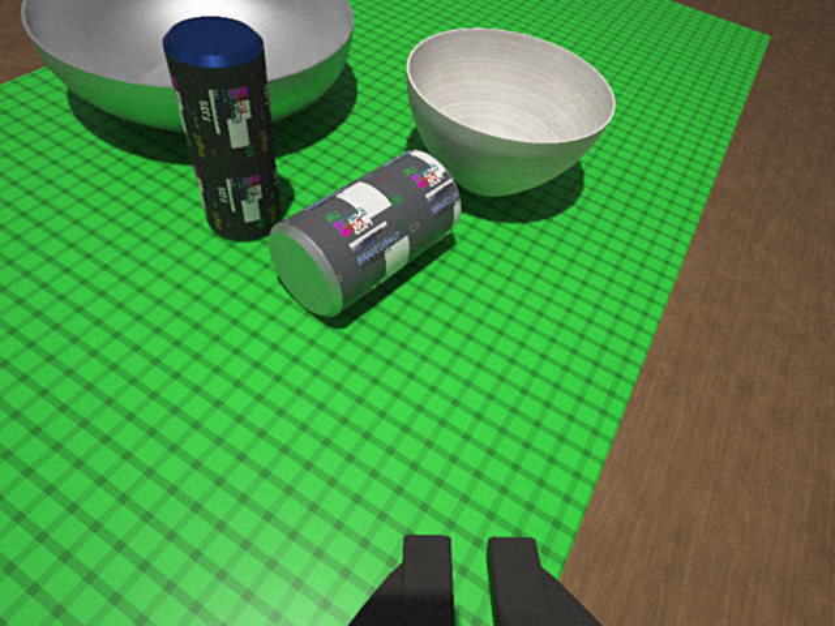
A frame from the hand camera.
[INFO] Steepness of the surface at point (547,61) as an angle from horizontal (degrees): 79
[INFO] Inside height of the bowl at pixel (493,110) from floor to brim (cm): 7.9
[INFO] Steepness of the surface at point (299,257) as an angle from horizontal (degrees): 90
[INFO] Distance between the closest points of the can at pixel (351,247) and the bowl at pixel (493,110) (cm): 1.7
